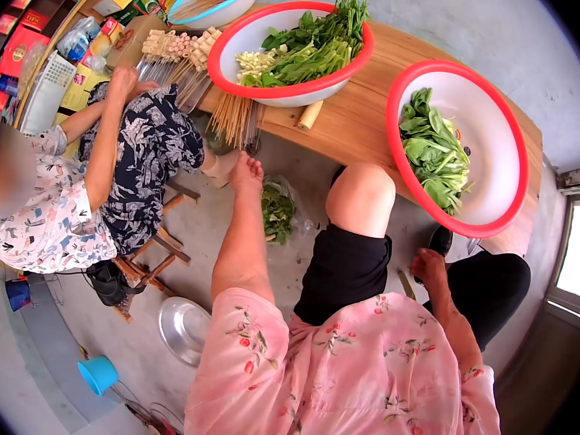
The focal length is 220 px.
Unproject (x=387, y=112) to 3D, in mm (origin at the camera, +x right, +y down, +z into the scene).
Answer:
(178, -186, 341)

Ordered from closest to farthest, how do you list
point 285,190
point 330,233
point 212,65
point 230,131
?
point 330,233 < point 212,65 < point 230,131 < point 285,190

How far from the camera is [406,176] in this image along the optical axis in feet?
1.09

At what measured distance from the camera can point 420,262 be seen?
1.545 feet

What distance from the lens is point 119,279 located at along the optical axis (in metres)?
0.60

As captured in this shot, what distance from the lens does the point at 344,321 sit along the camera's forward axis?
11.95 inches

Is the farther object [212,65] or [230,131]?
[230,131]

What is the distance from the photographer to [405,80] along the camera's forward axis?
32.8cm

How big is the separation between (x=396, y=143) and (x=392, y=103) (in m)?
0.08

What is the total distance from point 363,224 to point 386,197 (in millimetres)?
58

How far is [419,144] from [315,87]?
0.22 meters

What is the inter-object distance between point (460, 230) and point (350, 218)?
0.24 m

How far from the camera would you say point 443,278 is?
1.257 ft

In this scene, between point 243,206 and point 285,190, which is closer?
point 243,206

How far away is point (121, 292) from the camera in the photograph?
584mm

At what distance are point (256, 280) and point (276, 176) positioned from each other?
511 millimetres

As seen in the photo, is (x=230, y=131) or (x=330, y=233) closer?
(x=330, y=233)

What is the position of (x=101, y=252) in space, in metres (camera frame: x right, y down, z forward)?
(-0.547, 0.105, 0.472)

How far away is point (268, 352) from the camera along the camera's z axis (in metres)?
0.22

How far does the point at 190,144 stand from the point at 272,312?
0.47 metres

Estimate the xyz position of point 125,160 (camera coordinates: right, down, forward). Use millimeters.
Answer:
(-385, -135, 408)

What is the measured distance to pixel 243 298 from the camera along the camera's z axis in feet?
0.89

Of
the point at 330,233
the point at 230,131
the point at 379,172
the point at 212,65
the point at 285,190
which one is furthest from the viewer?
the point at 285,190
